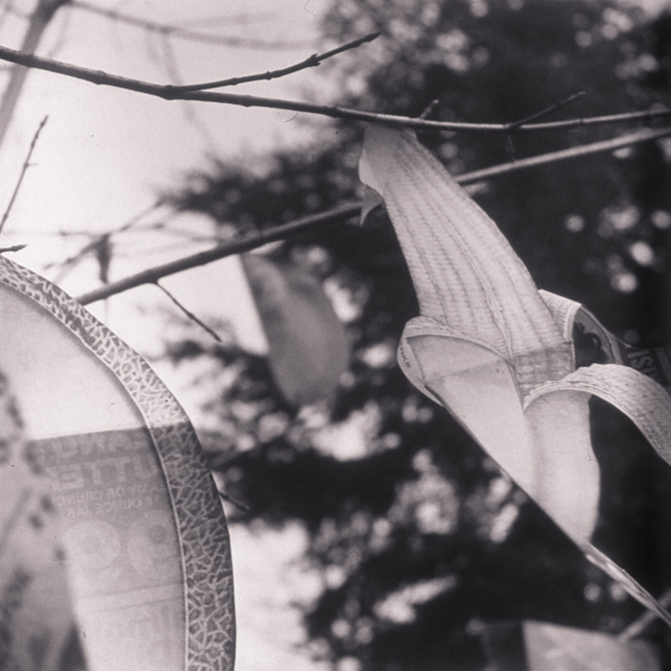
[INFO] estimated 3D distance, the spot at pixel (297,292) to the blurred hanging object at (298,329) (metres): 0.032
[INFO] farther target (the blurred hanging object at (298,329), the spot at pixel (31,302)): blurred hanging object at (298,329)
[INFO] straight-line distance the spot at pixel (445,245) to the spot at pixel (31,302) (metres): 0.241
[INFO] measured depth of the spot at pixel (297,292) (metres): 0.986
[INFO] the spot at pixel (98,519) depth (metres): 0.600
